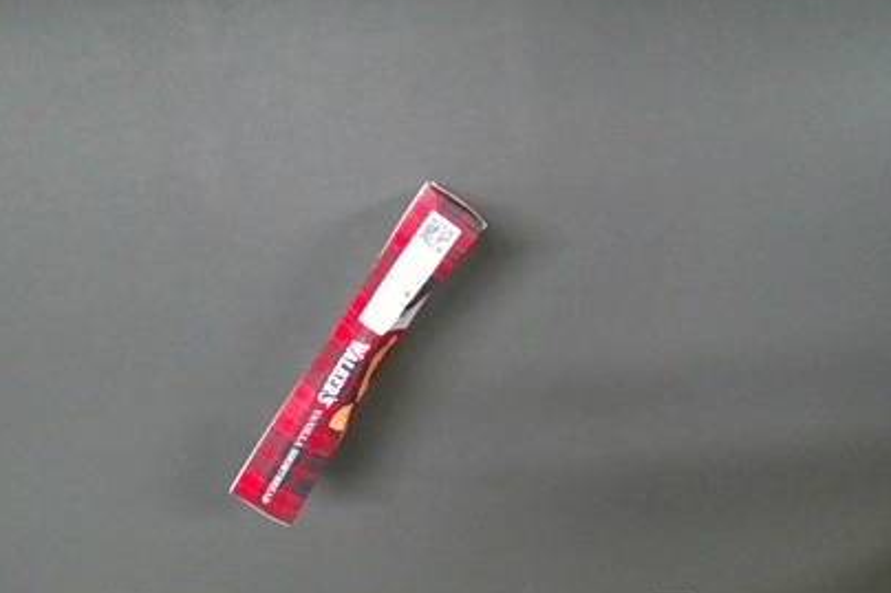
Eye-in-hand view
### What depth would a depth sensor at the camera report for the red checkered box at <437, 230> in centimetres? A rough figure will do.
48

